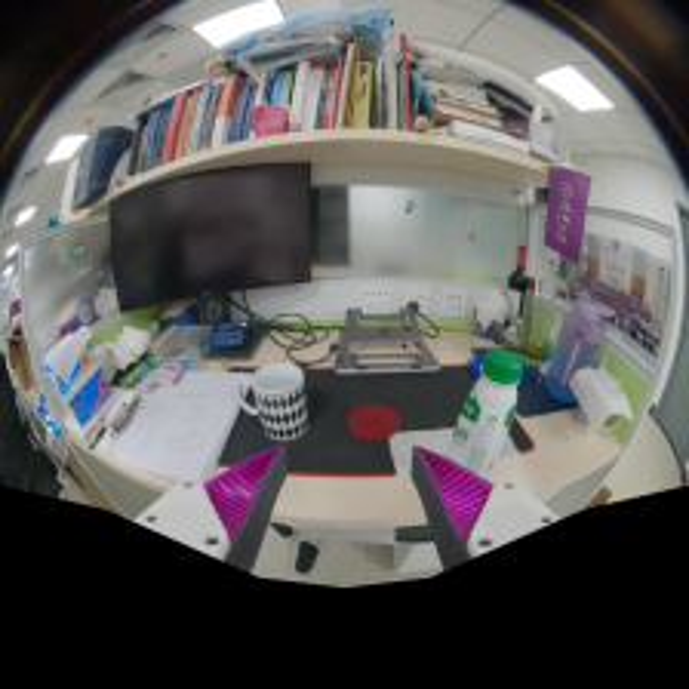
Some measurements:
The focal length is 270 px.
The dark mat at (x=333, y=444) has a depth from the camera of 15 in.
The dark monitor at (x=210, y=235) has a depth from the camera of 22 in.
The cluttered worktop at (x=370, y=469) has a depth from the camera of 14 in.
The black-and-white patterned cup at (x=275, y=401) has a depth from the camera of 14 in.
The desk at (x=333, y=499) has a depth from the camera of 12 in.
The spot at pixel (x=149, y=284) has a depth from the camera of 21 in.
